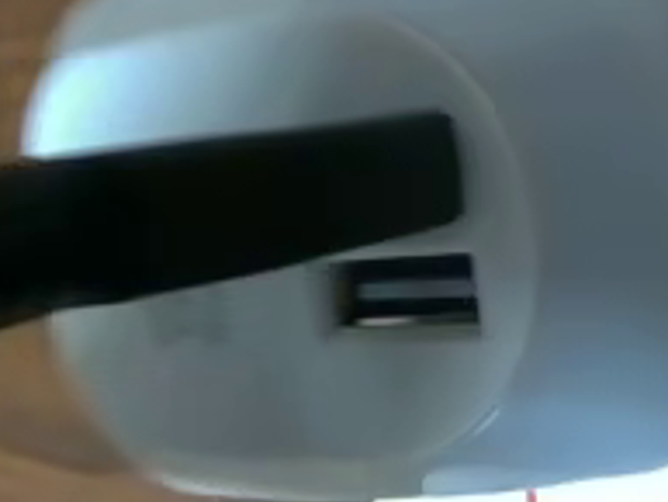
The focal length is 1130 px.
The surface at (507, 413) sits 8.2 cm from the camera.
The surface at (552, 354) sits 8.0 cm from the camera.
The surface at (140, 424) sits 10.5 cm from the camera.
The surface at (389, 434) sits 8.8 cm from the camera.
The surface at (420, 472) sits 8.8 cm from the camera.
